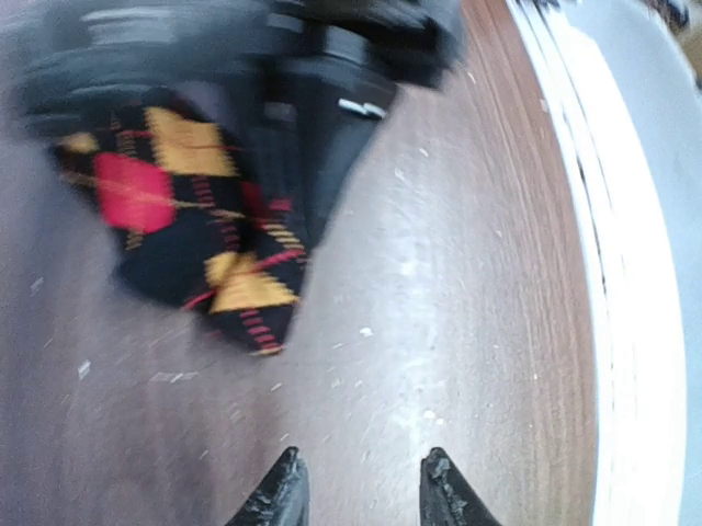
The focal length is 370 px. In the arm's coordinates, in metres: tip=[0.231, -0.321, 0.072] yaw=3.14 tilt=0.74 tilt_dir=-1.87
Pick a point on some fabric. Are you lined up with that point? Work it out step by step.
Fabric: pixel (211, 247)
Going straight down, the gripper lands at: (327, 432)
Gap right in the image ~ -0.055 m
Gap up in the image ~ 0.079 m
Image right, in the arm's axes = (cos(yaw), sin(yaw)) = (cos(3.14), sin(3.14)) = (-1.000, 0.002)
Image up, in the arm's axes = (-sin(yaw), cos(yaw)) = (-0.002, -1.000)
Move = gap right * image right + gap up * image up = -0.055 * (-1.000, 0.002) + 0.079 * (-0.002, -1.000) = (0.055, -0.079) m
Goal = tip + move = (0.231, -0.321) + (0.055, -0.079) = (0.286, -0.400) m
Distance to move = sqrt(0.055**2 + (-0.079)**2) = 0.096 m
Lined up (within 0.02 m)? 0.096 >= 0.02, so no
